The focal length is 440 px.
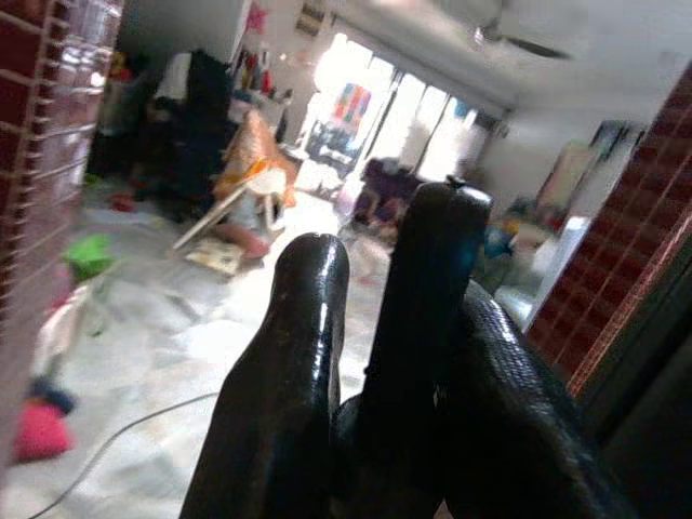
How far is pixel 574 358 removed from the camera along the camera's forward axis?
80.6 cm

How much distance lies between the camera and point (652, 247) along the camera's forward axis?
0.717 meters

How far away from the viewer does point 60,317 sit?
36.79 inches

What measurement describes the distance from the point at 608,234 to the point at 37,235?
902 mm

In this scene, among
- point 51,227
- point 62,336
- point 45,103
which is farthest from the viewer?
point 62,336

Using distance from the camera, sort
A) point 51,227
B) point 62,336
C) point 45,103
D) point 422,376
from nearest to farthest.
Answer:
point 422,376, point 45,103, point 51,227, point 62,336

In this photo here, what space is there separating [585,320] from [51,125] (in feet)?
2.857

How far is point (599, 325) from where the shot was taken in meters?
0.778

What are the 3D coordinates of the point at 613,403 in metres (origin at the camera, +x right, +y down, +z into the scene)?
(0.473, 0.258, 0.778)

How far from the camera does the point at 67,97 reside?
489 millimetres

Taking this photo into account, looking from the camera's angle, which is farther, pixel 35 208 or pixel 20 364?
pixel 20 364

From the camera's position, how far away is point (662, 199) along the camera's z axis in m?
0.718

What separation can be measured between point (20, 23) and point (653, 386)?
998 mm

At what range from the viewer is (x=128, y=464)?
44.02 inches

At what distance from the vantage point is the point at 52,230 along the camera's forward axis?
1.947 feet

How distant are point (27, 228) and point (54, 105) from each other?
14.6cm

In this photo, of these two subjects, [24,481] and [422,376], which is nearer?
[422,376]

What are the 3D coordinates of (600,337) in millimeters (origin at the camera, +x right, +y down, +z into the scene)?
(446, 140, 771)

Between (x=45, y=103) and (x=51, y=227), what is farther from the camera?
(x=51, y=227)

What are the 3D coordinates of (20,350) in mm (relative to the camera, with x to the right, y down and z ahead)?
(-466, 131, 625)

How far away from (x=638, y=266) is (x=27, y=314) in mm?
940

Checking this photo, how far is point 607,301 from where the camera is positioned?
0.776 meters

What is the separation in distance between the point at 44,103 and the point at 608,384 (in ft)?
3.004
